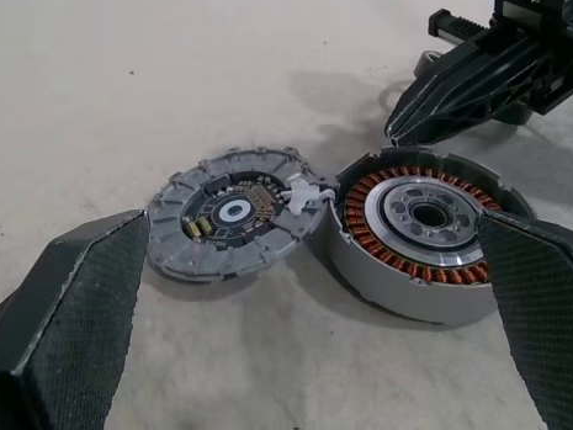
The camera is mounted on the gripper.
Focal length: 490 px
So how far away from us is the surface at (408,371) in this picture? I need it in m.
0.197 meters
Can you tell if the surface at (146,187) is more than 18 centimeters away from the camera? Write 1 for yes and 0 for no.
1
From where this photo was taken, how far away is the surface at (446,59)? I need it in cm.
22.0 centimeters
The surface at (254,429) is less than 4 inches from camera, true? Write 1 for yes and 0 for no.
0
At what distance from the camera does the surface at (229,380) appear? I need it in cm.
19.2 centimeters
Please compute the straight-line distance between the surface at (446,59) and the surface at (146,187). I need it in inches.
6.6 inches
